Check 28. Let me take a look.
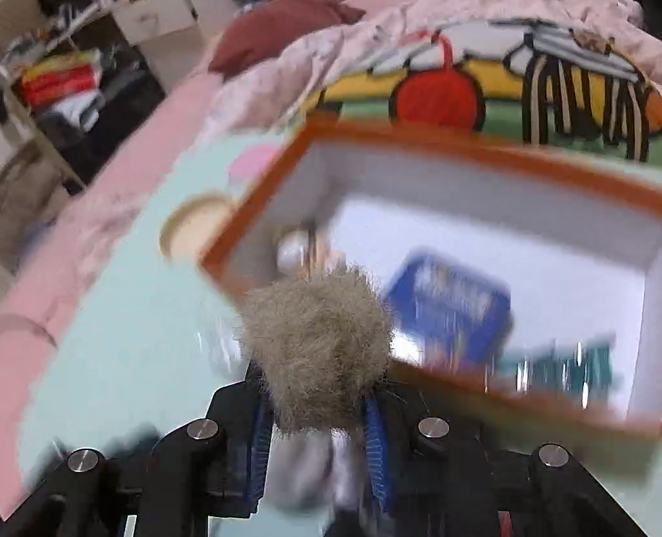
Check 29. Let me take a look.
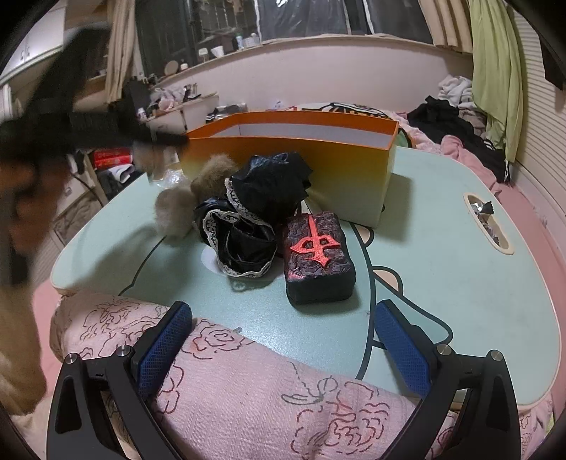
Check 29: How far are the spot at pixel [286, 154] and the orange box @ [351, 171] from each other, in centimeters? 4.9 cm.
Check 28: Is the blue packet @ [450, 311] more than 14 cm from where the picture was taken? Yes.
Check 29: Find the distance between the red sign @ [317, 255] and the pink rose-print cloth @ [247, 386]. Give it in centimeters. 7.6 cm.
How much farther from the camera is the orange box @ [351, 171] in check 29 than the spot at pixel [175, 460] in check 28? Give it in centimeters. 8.5 cm.
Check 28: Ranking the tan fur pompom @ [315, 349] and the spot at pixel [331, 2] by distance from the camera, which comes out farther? The spot at pixel [331, 2].
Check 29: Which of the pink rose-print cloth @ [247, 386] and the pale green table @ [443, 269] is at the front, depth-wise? The pink rose-print cloth.
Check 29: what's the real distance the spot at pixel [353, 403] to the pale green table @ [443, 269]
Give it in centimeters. 12.0 cm.
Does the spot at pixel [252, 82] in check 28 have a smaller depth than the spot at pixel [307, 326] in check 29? No.
